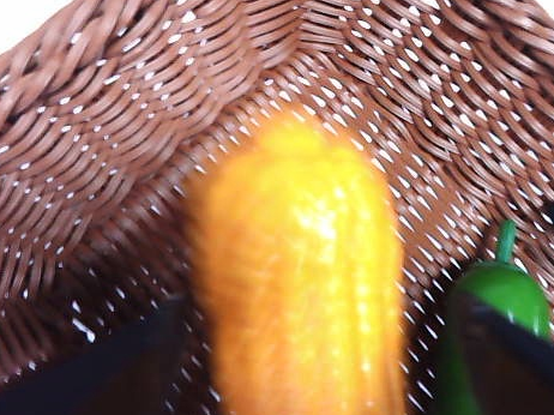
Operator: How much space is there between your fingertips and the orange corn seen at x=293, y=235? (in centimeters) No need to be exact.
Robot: Around 3 cm to the orange corn seen at x=293, y=235.
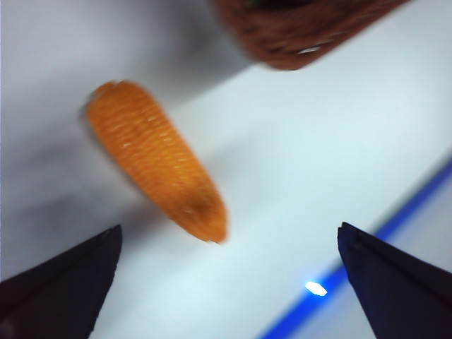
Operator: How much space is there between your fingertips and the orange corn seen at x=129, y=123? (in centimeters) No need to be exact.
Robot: Around 11 cm to the orange corn seen at x=129, y=123.
